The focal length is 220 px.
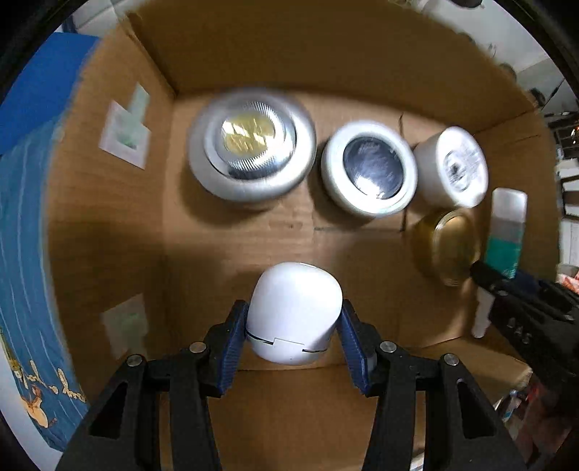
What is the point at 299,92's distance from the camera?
14.9cm

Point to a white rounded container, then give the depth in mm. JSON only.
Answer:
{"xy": [295, 311], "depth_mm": 95}

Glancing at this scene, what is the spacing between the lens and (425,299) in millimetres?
173

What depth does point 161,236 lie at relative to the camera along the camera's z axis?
0.15 meters

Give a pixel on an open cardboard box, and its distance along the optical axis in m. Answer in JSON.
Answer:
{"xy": [253, 54], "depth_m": 0.106}

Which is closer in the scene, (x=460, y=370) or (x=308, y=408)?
(x=460, y=370)

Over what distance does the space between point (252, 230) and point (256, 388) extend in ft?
0.39

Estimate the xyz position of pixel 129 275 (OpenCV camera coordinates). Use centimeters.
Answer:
(-10.0, 2.0, 11.0)

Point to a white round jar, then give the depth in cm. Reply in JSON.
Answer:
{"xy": [452, 164], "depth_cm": 12.6}

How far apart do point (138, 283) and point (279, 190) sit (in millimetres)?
109

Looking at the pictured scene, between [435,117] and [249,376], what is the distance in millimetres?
292

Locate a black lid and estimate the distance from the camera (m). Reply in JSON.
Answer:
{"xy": [369, 169], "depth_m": 0.136}

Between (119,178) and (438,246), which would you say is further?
(438,246)

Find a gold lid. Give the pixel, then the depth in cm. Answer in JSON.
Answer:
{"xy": [447, 246], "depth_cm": 14.1}

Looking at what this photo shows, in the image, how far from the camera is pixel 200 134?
0.10 metres

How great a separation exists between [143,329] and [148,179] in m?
0.10

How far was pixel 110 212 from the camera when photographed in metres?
0.09

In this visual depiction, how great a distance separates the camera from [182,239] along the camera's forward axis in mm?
150

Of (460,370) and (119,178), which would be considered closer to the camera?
(460,370)

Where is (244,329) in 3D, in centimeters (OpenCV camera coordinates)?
(-2.2, 4.2, 10.0)

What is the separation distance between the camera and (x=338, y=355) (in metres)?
0.17

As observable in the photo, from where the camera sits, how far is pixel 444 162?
12.5 centimetres

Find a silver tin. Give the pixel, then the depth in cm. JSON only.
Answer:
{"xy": [251, 144], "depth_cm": 9.9}
